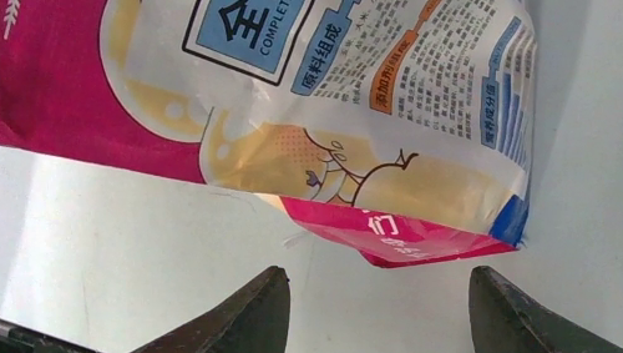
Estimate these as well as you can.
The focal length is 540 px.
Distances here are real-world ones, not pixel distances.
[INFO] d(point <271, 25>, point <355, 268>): 0.282 m
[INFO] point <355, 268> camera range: 0.428 m
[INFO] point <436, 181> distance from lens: 0.239 m
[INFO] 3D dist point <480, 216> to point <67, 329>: 0.472 m
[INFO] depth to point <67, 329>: 0.577 m
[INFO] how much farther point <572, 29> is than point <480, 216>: 0.087 m
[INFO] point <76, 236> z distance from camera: 0.587 m
